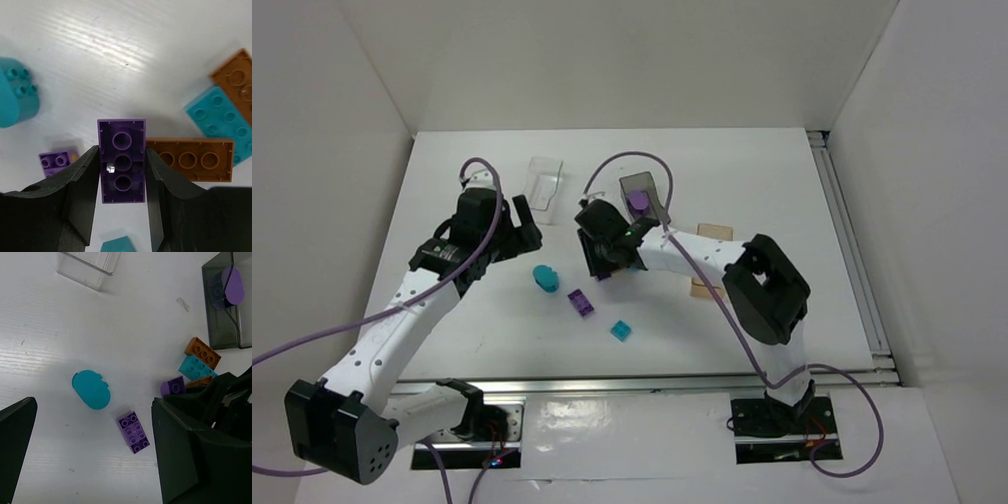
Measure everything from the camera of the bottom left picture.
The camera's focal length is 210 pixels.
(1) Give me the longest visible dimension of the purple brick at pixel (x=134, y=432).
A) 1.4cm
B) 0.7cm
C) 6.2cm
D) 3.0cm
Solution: C
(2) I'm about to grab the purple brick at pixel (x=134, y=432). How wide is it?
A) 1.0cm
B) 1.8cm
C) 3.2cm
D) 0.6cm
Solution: C
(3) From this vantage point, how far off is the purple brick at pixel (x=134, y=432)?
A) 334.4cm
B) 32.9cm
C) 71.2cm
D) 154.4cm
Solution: B
